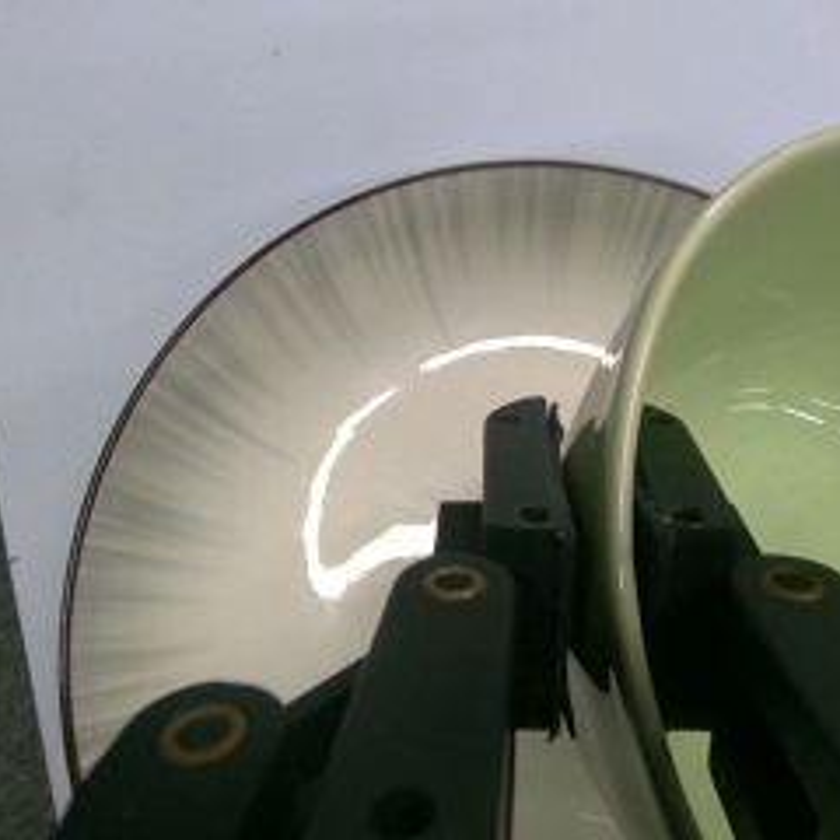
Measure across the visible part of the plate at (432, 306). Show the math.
Physical size ≈ 14.1 cm
Edges: (68, 727), (548, 166)
Apparent size = √((548 − 68)² + (727 − 166)²) = 738 px
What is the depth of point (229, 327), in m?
0.15
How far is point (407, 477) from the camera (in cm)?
16.6
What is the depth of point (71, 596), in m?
0.13
